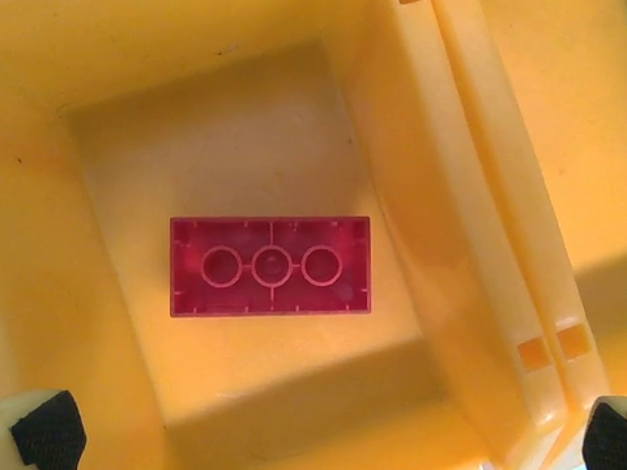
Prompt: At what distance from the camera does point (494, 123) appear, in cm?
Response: 11.6 cm or so.

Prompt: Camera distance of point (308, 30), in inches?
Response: I'd say 7.2 in.

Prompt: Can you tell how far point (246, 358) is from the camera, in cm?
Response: About 18.6 cm.

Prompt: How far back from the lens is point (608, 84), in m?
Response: Somewhere near 0.197 m.

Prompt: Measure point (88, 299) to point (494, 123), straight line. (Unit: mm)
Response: Best guess: 125 mm.

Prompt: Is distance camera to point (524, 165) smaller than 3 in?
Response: No.

